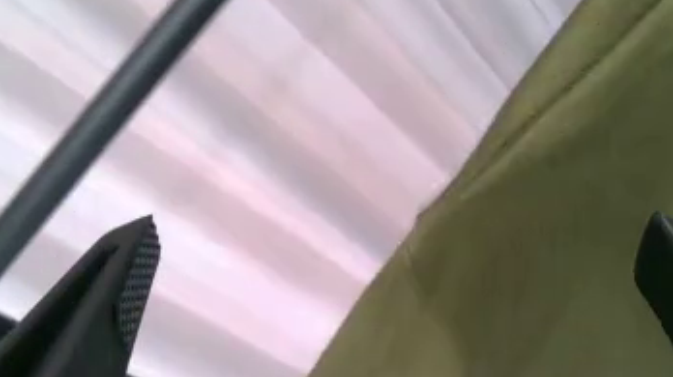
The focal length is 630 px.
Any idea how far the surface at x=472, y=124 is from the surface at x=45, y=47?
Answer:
It comes to 80.8 centimeters.
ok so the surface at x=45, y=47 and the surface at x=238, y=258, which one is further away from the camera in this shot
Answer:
The surface at x=238, y=258 is deeper.
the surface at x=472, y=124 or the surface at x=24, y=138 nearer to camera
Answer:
It looks like the surface at x=24, y=138 is nearer.
